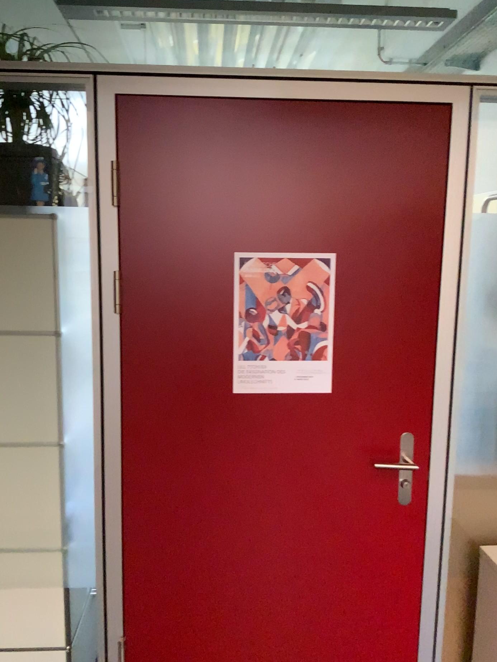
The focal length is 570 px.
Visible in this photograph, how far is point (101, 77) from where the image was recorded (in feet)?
5.10

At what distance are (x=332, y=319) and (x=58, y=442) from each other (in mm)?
934

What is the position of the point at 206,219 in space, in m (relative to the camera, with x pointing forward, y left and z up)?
(1.62, 0.12, 0.32)

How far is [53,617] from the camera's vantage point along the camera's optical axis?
1.90 meters

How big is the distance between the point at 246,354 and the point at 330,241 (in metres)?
0.41

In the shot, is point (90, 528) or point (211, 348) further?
point (90, 528)

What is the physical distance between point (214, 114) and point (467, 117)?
728 mm

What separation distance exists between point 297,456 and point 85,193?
3.27 ft

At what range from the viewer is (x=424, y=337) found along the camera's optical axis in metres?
1.73

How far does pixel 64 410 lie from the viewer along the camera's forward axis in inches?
70.0

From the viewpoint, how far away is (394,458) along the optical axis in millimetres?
1778

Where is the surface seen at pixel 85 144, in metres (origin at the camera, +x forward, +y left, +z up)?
(1.59, 0.46, 0.52)

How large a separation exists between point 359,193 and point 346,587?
1.23 metres

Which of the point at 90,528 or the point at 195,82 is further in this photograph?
the point at 90,528

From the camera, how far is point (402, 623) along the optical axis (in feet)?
6.09

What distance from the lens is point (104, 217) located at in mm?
1607

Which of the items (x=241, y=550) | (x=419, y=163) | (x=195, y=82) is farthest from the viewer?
(x=241, y=550)

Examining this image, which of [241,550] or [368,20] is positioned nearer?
[241,550]

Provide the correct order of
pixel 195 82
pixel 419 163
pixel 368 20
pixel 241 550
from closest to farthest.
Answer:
pixel 195 82 → pixel 419 163 → pixel 241 550 → pixel 368 20

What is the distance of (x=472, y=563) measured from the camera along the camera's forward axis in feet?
6.36

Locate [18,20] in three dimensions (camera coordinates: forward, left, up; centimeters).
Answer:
(256, 104, 140)

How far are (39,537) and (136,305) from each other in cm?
83

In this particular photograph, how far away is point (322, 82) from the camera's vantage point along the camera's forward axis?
1.58 metres
